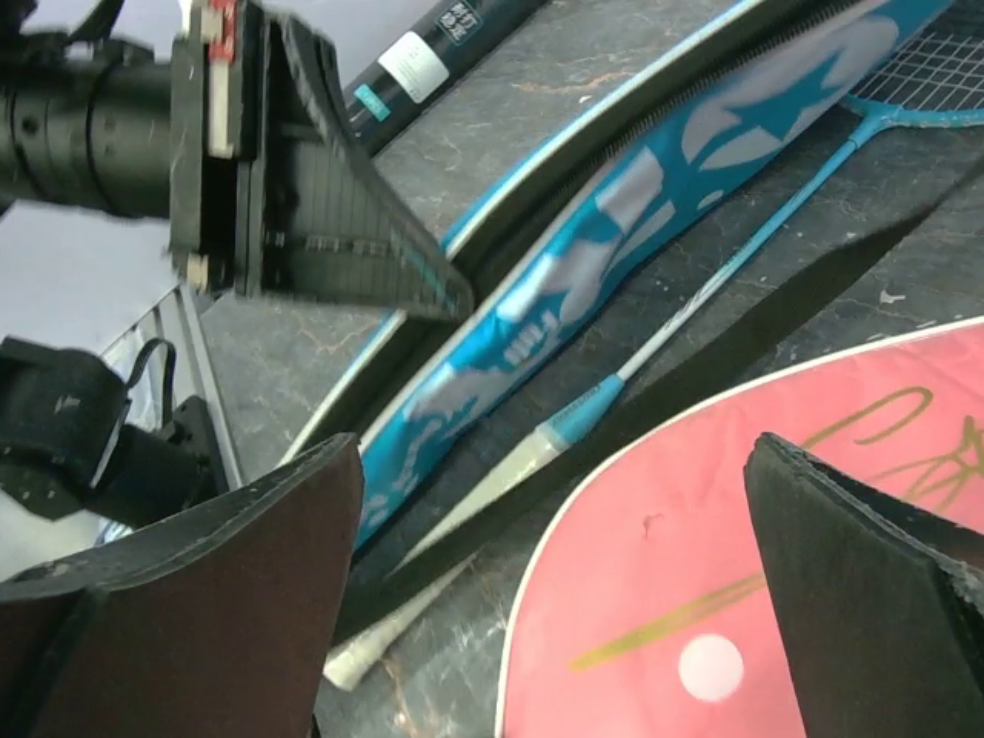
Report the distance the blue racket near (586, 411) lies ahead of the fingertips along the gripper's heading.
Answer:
0.117 m
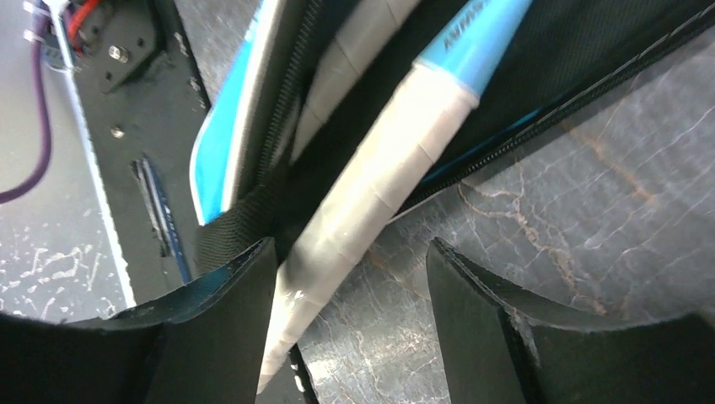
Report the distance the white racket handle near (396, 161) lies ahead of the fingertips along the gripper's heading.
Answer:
0.010 m
